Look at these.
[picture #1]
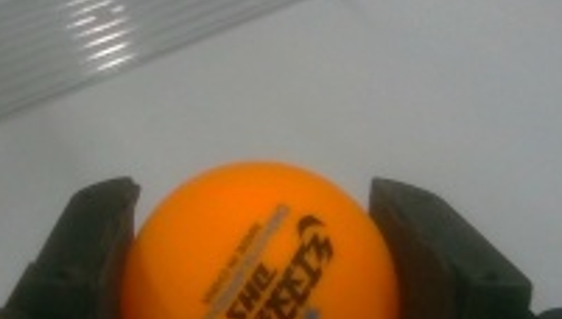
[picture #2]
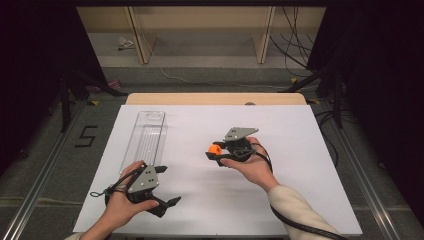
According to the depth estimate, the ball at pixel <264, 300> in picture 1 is seven centimetres from the camera.
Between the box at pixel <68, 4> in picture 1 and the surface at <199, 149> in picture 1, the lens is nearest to the surface at <199, 149> in picture 1.
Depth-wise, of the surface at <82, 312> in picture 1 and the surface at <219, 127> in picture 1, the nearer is the surface at <82, 312> in picture 1.
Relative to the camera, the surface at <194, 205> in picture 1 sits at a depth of eight centimetres.
